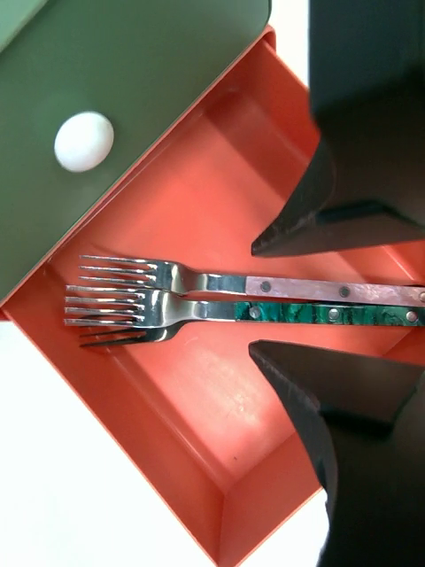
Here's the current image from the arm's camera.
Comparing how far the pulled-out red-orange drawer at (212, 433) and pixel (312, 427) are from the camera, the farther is the pulled-out red-orange drawer at (212, 433).
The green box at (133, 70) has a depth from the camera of 0.112 m.
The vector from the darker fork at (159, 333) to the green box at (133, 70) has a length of 0.141 m.
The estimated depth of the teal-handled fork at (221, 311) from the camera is 0.203 m.
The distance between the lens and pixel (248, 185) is 0.216 m.
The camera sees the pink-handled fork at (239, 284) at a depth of 0.205 m.
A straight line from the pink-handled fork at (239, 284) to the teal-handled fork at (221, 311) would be 0.019 m long.
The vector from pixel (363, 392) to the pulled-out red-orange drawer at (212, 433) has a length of 0.151 m.
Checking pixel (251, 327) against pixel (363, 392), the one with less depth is pixel (363, 392).
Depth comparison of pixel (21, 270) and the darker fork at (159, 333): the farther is the darker fork at (159, 333).
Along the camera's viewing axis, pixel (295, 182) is 0.212 m out.
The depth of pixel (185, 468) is 0.195 m.
